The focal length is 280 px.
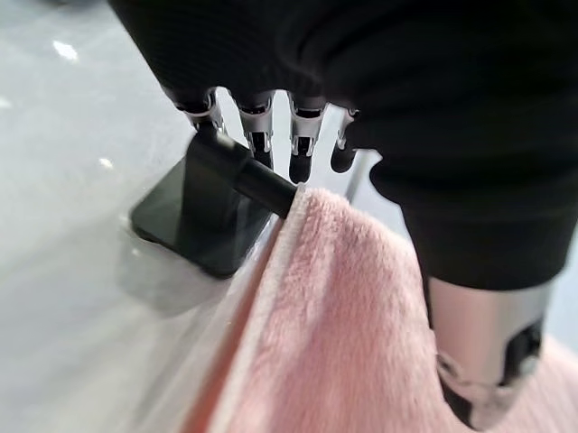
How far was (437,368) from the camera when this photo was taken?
3.68 inches

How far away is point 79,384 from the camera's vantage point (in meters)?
0.125

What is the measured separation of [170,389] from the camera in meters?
0.132

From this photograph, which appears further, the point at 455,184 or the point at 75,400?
the point at 75,400

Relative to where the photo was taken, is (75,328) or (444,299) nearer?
(444,299)

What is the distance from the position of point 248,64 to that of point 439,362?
4.15 inches

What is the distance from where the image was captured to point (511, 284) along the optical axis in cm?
6.1

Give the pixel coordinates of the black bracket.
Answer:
(203, 217)

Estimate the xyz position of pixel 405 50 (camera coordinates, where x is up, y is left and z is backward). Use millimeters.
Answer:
(30, -18, -47)

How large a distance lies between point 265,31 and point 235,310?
0.410 feet

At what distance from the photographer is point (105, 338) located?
0.448 ft

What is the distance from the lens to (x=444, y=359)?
8.6 cm

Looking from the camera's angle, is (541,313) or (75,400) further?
(75,400)

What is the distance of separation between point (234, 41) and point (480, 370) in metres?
0.108

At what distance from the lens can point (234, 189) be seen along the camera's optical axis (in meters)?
0.135

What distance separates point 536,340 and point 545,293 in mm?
17

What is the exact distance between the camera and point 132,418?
124 millimetres

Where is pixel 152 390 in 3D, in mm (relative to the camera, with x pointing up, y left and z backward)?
(-72, 66, -130)
